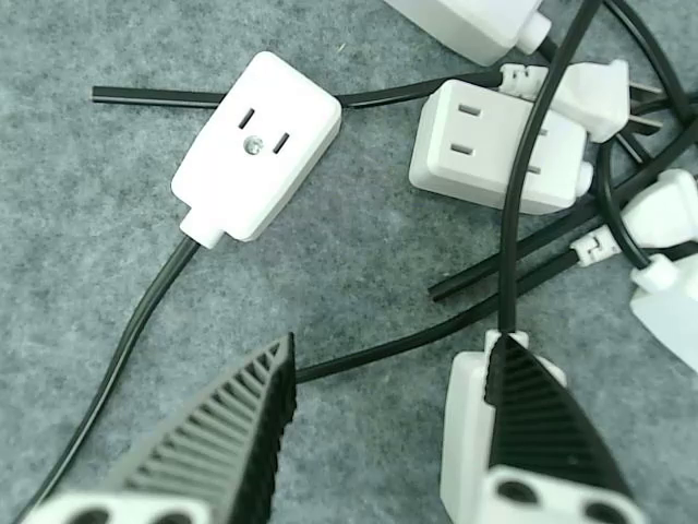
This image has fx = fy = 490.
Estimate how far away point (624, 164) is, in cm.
14.1
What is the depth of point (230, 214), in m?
0.119
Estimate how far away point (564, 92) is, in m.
0.127
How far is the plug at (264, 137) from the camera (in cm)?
11.8
